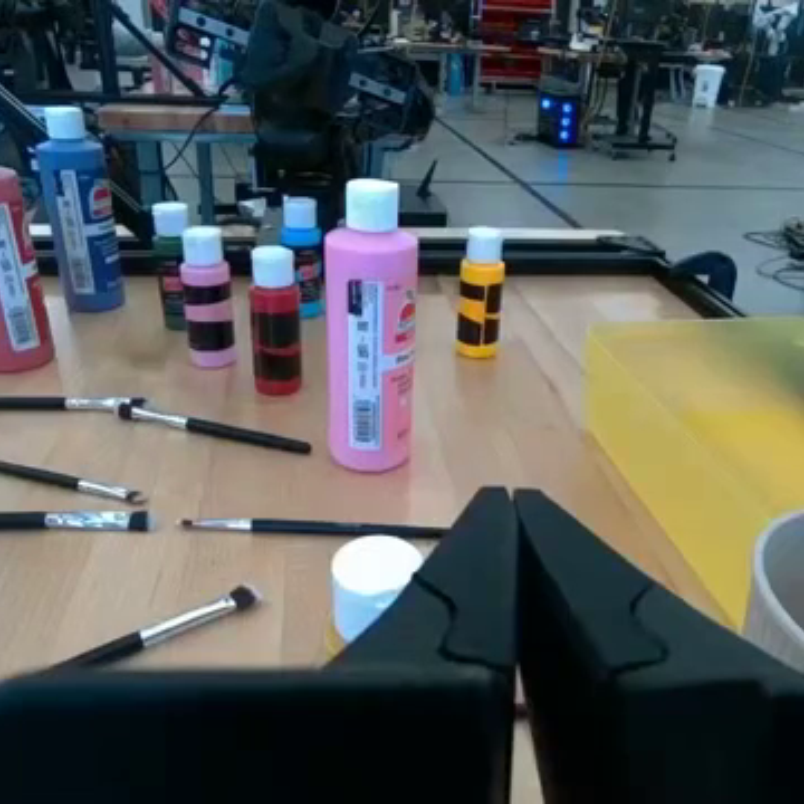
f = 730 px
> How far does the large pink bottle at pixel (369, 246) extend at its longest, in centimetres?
16.2 cm
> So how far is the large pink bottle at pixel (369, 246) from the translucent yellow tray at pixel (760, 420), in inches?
12.2 in
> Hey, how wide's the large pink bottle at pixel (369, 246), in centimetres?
4.7 cm
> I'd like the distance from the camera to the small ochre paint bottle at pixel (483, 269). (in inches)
21.5 in
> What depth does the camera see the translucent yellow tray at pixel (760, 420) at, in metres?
0.508 m
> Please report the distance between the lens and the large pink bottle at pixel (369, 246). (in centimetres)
36.8 cm
